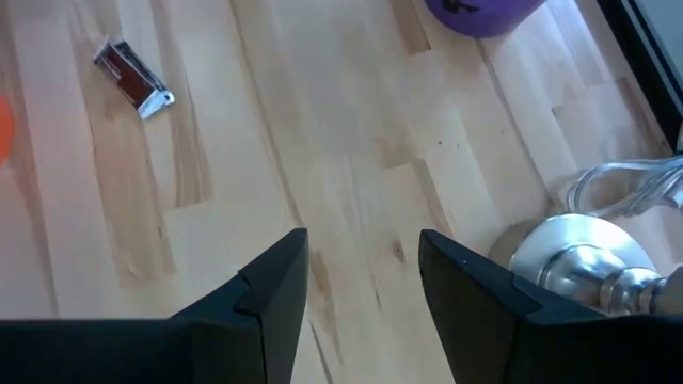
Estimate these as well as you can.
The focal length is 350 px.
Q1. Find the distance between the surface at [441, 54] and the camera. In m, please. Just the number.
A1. 0.322

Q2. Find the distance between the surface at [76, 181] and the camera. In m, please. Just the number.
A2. 0.276

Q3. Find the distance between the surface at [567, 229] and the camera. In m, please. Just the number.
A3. 0.260

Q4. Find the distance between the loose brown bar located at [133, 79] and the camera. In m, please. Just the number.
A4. 0.284

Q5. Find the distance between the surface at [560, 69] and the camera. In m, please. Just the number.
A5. 0.328

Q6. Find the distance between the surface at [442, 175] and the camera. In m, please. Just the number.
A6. 0.299

